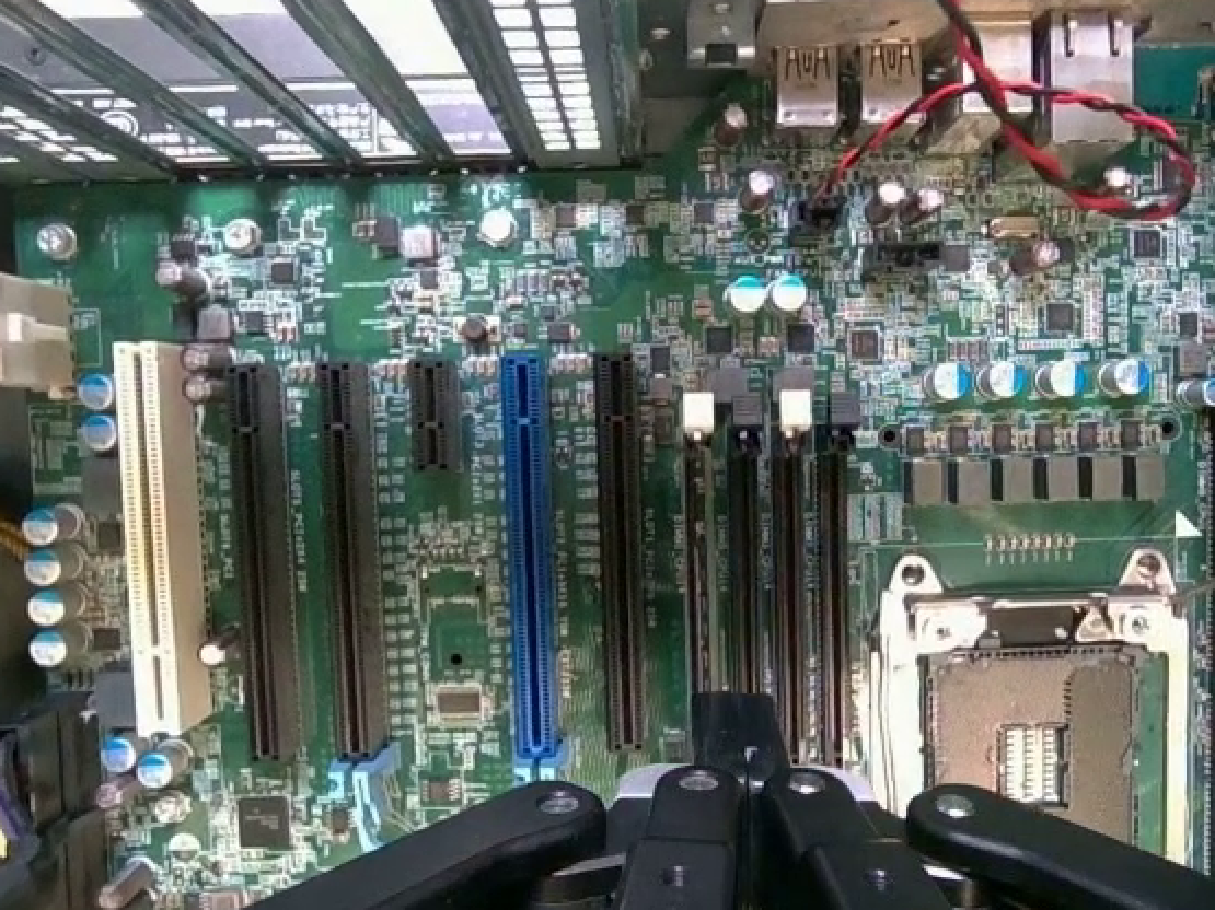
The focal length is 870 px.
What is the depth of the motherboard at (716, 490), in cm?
19.9
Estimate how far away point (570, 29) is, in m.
0.128
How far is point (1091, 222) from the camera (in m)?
0.199
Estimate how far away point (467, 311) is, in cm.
19.8
